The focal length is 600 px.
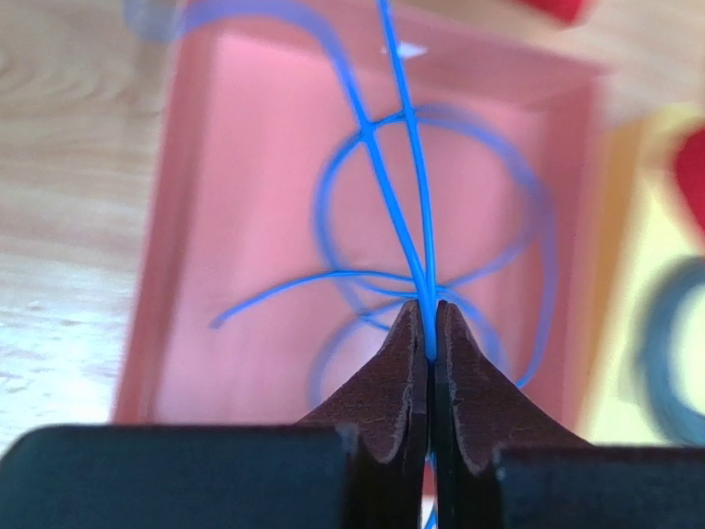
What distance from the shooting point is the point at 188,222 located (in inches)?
11.06

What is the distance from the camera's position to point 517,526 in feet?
0.097

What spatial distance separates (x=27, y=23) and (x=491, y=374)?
270 mm

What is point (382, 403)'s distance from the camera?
3.34 inches

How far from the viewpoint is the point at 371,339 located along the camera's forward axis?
0.296 m

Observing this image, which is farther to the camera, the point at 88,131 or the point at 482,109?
the point at 482,109

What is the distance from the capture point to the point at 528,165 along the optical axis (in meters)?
0.318

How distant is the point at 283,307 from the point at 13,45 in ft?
0.525

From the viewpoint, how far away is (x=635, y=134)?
28.6 cm

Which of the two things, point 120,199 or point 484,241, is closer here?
point 120,199

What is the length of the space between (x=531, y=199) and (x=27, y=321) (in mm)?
241

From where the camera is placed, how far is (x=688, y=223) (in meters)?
0.153

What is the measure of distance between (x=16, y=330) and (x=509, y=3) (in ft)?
0.957

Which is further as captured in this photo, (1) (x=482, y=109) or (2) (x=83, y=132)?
(1) (x=482, y=109)

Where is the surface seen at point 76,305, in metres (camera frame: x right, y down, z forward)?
(-0.115, 0.017, 0.271)

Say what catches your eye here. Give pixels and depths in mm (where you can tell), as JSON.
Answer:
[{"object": "blue cable", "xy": [404, 88]}, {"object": "pink tray", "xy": [252, 185], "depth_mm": 289}]

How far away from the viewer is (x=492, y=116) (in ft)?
1.042

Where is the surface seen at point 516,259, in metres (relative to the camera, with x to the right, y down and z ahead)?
(0.088, -0.003, 0.313)
